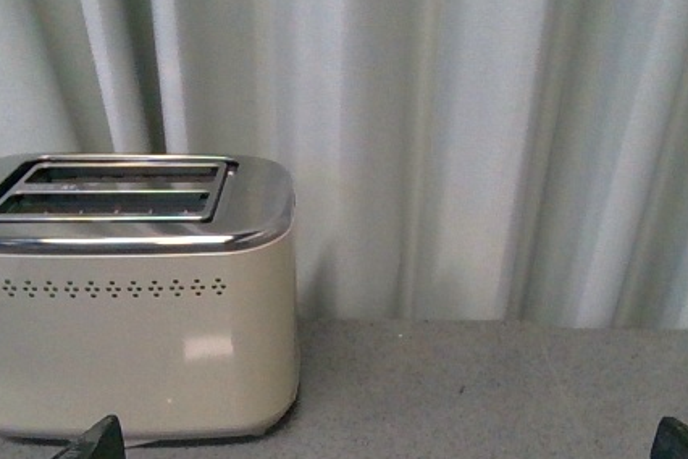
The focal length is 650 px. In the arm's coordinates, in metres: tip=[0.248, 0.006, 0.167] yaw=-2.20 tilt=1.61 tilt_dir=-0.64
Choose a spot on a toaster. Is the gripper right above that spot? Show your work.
Toaster: at (121, 285)
Where the gripper would land: below the image
Offset right in the image: about -0.137 m
Offset up in the image: about 0.281 m
Image right, in the arm's axes = (cos(yaw), sin(yaw)) = (cos(-2.20), sin(-2.20)) = (-0.589, -0.808)
Image up, in the arm's axes = (-sin(yaw), cos(yaw)) = (0.808, -0.589)
Move = offset right * image right + offset up * image up = -0.137 * (-0.589, -0.808) + 0.281 * (0.808, -0.589) = (0.308, -0.055) m
Goal = tip + move = (0.248, 0.006) + (0.308, -0.055) = (0.556, -0.049) m
Distance to move = sqrt(0.308^2 + (-0.055)^2) = 0.313 m
Lined up (within 0.02 m)? 0.313 >= 0.02, so no
